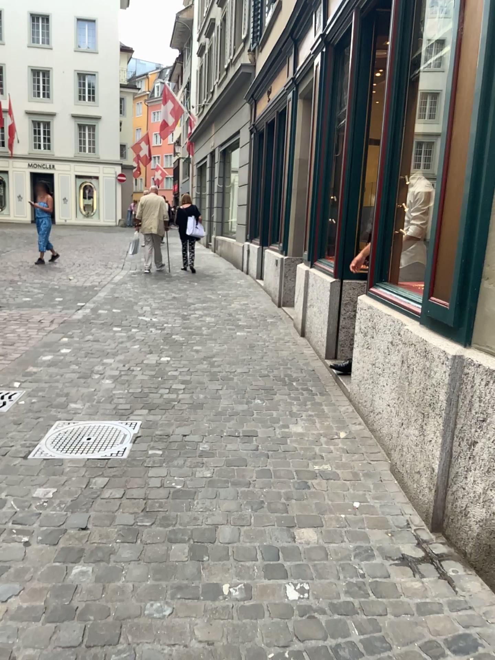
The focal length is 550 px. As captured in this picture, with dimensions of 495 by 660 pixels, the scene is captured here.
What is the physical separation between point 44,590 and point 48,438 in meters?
1.28

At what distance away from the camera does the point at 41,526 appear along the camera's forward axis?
226cm

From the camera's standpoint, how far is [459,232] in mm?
2240

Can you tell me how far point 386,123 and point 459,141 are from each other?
1.25 m

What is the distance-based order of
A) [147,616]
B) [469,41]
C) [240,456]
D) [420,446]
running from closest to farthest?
[147,616] → [469,41] → [420,446] → [240,456]

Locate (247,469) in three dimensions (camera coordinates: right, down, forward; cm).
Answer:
(1, 74, 280)

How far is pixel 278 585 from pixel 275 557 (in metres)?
0.17

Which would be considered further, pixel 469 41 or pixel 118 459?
pixel 118 459

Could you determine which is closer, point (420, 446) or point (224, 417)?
point (420, 446)

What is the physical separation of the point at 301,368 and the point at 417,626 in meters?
2.90

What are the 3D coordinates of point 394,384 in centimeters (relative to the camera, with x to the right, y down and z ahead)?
(75, 31, 281)

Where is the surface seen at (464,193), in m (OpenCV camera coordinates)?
(0.87, -0.52, 2.21)

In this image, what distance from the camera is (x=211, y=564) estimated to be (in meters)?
2.05

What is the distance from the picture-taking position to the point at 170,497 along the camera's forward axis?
2.51 metres

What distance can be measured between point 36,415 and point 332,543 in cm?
208

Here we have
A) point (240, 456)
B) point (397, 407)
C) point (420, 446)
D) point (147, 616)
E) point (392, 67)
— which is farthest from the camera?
point (392, 67)

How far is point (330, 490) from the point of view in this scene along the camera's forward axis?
2625 millimetres

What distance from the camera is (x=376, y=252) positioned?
3521mm

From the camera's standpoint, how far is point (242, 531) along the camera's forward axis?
227 cm

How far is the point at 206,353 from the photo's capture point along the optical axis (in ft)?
16.2

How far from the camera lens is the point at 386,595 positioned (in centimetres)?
191

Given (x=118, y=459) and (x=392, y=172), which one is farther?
(x=392, y=172)

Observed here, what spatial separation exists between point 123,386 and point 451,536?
2524mm
